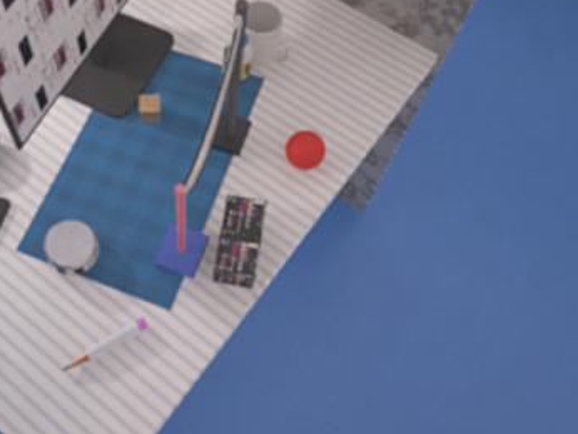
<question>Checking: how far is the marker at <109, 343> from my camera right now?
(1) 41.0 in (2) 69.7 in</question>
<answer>1</answer>
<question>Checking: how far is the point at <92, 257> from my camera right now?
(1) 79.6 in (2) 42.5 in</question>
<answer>2</answer>
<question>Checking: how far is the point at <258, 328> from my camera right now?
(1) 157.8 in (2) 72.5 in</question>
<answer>2</answer>
